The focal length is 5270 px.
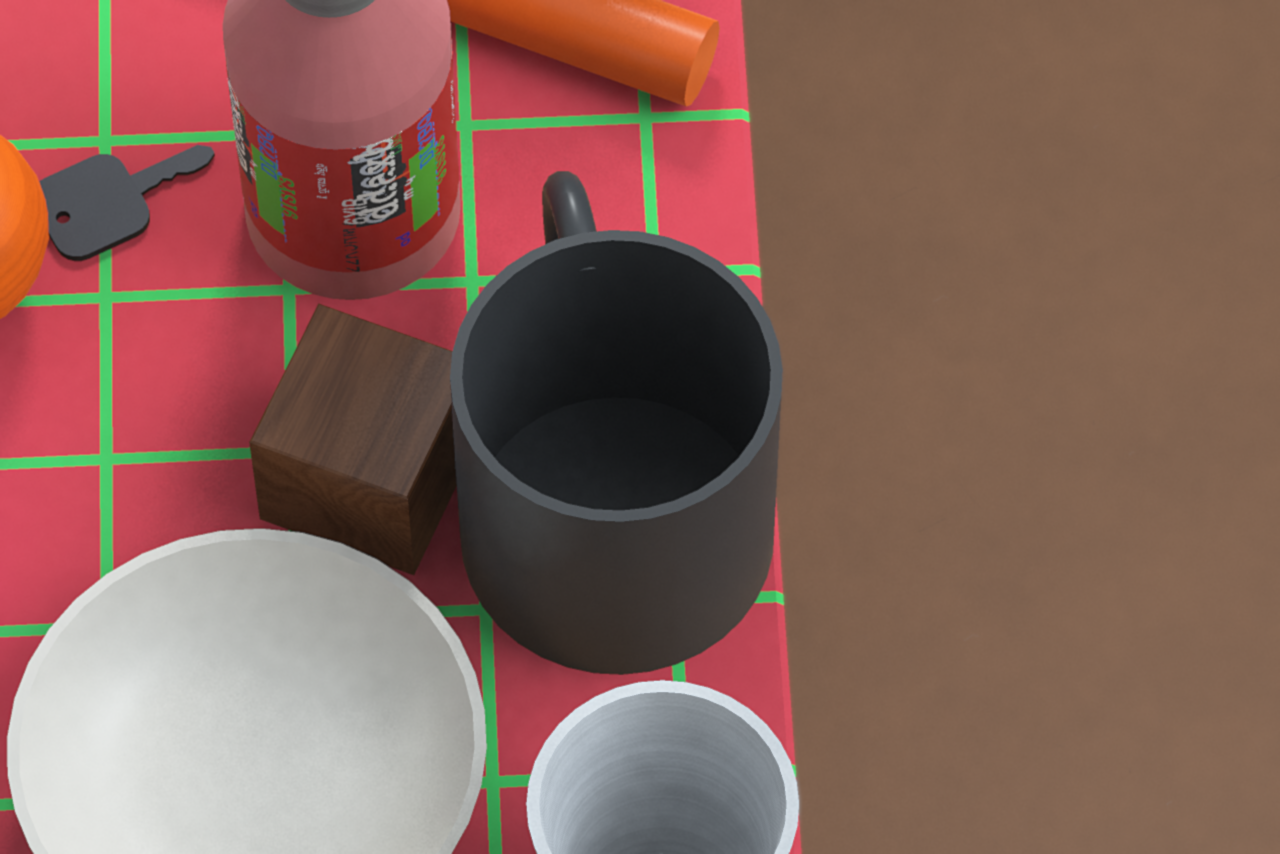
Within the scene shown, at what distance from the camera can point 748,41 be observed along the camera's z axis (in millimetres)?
2570

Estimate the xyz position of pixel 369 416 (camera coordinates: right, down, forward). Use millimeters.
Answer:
(-69, -3, 1352)

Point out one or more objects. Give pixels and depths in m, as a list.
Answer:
- mug (615, 425): 1.397 m
- block (359, 440): 1.349 m

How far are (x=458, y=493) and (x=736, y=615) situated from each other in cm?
8.0

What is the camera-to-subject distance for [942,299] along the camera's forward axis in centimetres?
250.2

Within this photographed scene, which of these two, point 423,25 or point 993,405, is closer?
point 423,25

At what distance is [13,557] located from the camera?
4.536 feet

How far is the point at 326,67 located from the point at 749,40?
1.250 meters

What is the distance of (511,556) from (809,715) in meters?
1.080

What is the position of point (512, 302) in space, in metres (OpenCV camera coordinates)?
(-0.032, -0.032, 1.334)

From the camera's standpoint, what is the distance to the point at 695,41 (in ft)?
4.686

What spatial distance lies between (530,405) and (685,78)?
0.348 feet

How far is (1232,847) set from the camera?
236.8 centimetres

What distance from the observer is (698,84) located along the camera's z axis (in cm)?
144.5

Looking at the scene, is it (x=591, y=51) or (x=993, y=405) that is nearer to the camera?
(x=591, y=51)

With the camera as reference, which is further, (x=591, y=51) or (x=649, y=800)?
(x=591, y=51)

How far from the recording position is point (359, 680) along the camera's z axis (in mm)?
1359

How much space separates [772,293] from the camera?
250.3 centimetres
